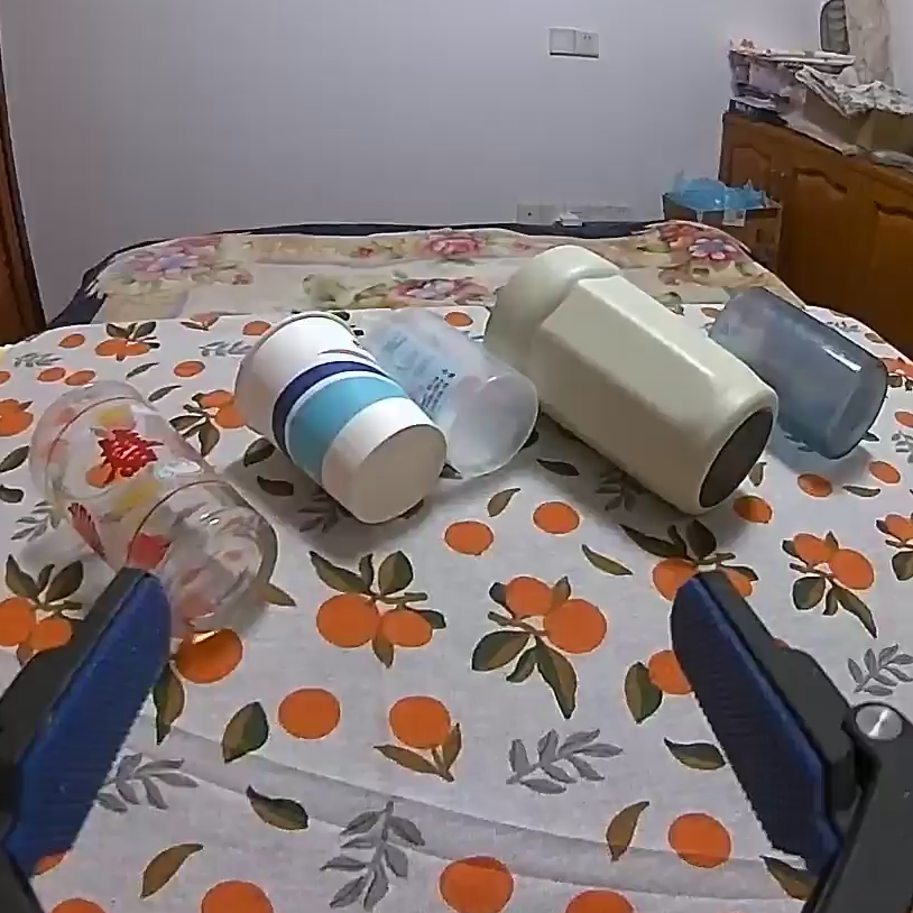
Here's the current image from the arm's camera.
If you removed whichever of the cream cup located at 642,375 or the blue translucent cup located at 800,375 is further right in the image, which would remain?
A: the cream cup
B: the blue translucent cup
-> A
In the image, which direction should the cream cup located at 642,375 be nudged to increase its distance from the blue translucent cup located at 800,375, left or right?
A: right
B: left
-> B
